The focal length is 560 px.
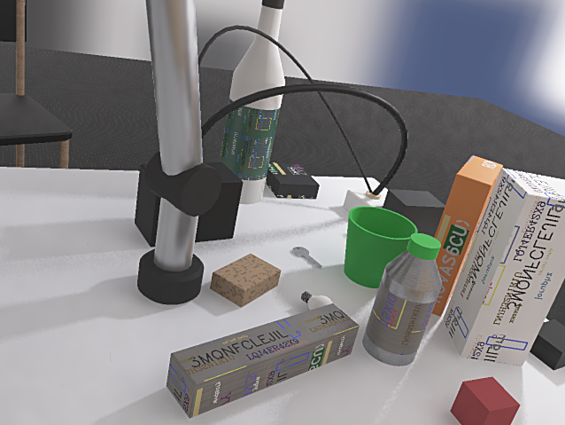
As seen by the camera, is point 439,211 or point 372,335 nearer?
point 372,335

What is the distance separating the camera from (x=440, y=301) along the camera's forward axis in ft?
2.220

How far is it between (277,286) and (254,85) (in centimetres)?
28.7

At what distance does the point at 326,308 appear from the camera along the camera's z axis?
0.582m

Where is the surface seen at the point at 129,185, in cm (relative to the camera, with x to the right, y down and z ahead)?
(-22.8, -4.0, 84.0)

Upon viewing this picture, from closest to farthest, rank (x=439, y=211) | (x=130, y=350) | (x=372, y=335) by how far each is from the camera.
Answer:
1. (x=130, y=350)
2. (x=372, y=335)
3. (x=439, y=211)

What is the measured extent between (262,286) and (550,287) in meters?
0.304

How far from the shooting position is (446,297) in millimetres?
672

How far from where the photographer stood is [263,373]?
0.500 meters

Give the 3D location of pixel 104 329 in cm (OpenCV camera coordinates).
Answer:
(-17.1, 11.2, 54.3)

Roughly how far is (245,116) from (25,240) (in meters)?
0.333

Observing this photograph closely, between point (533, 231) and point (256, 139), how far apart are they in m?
0.408

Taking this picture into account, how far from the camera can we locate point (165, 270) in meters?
0.592

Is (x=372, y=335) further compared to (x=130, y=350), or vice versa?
(x=372, y=335)

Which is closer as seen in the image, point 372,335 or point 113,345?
point 113,345

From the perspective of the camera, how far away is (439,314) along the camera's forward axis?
682 mm

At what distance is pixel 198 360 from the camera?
47.4cm

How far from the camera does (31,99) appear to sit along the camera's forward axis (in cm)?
199.7

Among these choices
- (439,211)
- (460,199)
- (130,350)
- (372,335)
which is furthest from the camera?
(439,211)

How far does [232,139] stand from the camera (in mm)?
823

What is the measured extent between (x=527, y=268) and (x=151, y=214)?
1.387 feet

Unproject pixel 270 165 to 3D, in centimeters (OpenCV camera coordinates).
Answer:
(-2.0, -8.0, 95.8)

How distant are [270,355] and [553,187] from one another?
13.00 inches
